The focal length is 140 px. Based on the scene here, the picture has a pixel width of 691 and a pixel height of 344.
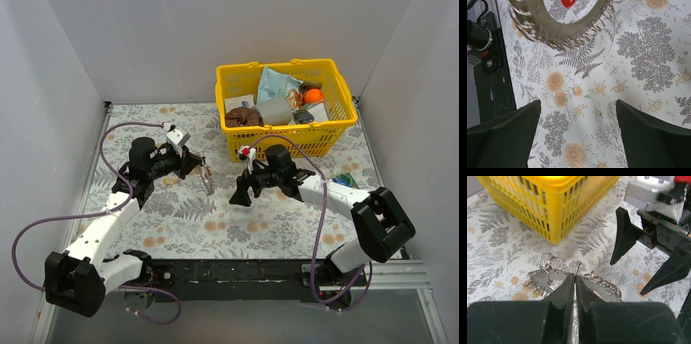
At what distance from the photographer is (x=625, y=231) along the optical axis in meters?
0.25

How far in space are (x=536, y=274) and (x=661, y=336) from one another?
1.154 feet

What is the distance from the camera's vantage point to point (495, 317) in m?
0.03

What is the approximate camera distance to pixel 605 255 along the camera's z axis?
409 mm

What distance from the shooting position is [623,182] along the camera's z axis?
1.831 feet

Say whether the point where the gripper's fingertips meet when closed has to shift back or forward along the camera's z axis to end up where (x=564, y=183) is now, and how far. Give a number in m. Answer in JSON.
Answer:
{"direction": "forward", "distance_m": 0.029}

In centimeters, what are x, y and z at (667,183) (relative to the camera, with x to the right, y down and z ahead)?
(9.5, -8.1, 14.1)

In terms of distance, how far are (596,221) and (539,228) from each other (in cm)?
19.8

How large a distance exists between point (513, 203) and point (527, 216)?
0.151 feet

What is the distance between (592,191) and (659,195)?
22.7cm

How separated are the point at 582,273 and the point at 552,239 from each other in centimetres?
12.2

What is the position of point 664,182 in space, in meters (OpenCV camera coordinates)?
(0.093, -0.083, 0.142)

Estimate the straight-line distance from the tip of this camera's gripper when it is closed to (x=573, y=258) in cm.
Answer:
24.5

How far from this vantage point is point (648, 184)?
0.15 m

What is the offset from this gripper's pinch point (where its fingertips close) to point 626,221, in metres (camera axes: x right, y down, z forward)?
(0.088, -0.087, 0.088)

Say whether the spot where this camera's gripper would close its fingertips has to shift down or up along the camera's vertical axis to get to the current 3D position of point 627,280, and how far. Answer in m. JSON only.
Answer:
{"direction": "down", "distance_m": 0.036}

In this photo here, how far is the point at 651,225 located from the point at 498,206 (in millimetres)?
446

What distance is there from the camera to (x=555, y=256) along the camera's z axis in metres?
0.39

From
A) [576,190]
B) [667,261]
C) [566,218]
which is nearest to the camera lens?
[667,261]

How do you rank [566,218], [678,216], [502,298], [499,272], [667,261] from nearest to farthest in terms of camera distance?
1. [678,216]
2. [667,261]
3. [566,218]
4. [502,298]
5. [499,272]

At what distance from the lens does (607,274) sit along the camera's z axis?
15.20 inches

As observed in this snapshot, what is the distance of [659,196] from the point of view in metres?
0.15

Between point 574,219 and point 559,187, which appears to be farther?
point 574,219

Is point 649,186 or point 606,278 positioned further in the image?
point 606,278

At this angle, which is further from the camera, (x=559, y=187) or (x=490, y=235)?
(x=490, y=235)

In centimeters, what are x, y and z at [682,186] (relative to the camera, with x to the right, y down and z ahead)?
(11.1, -7.9, 14.2)

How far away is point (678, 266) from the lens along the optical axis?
0.18m
